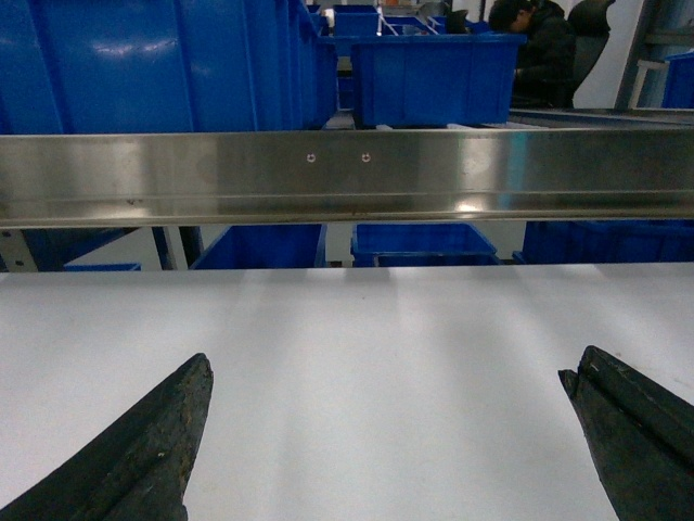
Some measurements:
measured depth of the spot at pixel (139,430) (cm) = 7.4
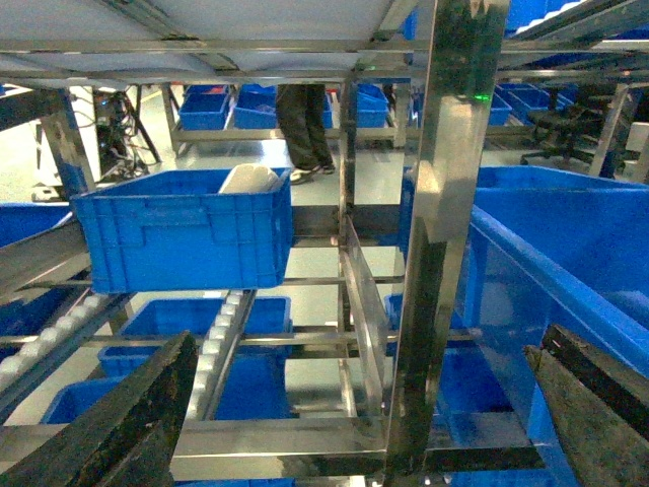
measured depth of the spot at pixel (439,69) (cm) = 22.3
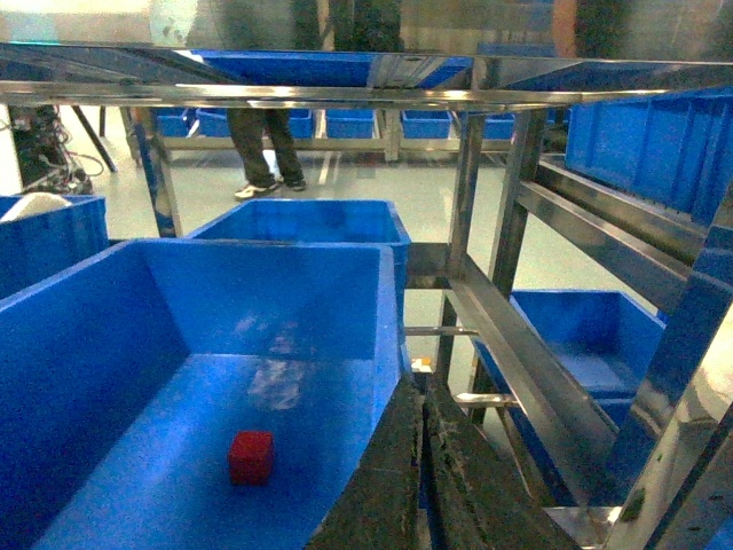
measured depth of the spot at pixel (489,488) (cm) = 6.9
